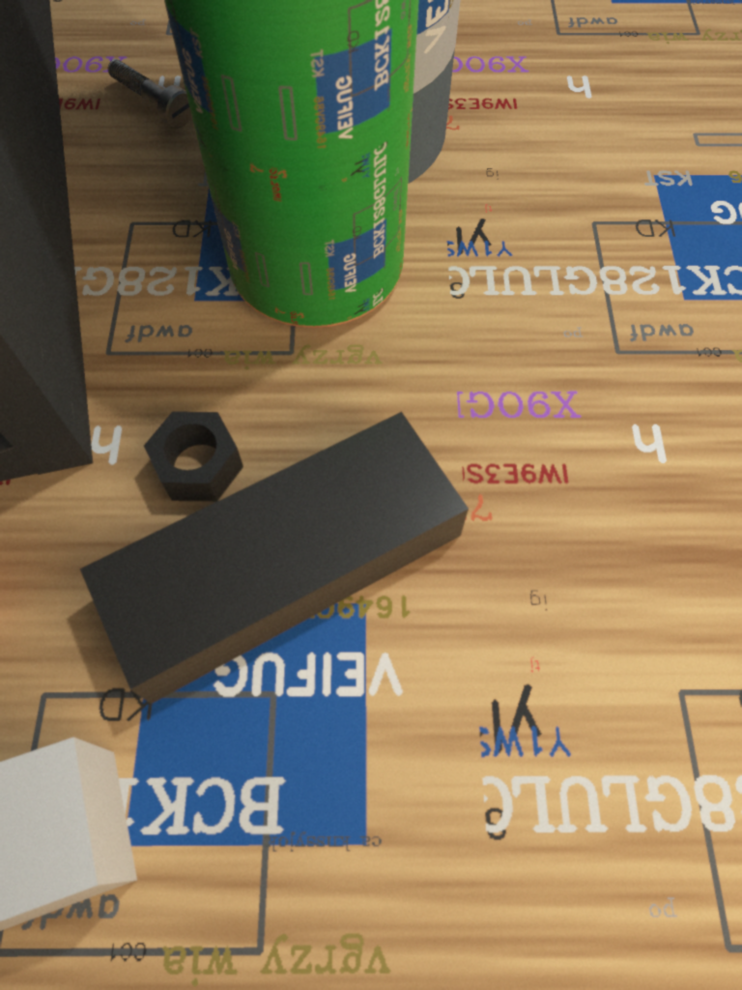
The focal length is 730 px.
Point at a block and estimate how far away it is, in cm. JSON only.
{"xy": [271, 556], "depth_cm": 20.6}
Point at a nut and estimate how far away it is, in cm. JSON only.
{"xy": [185, 437], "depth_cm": 24.0}
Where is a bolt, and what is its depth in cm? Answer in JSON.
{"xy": [148, 90], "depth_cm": 30.9}
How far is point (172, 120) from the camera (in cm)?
30.7
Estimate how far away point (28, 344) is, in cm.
20.2
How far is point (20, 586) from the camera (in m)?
0.224
